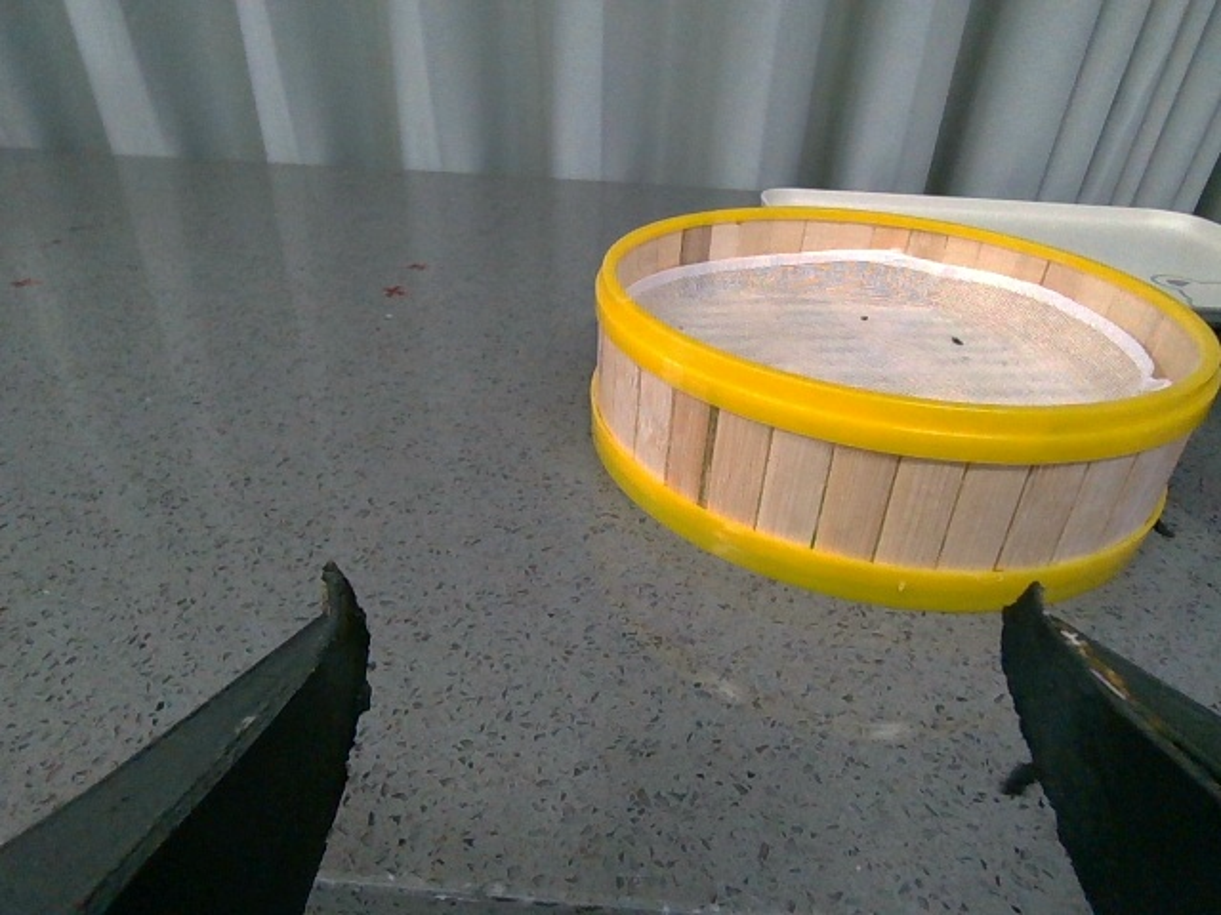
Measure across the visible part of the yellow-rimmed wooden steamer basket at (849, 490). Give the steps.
Actual size: about 18.2 cm
Opposite edges: (597, 360), (1177, 457)
Size in pixels = sqrt((1177 - 597)^2 + (457 - 360)^2) = 588 px
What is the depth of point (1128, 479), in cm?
21.6
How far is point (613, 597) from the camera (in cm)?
22.7
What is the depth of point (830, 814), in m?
0.17
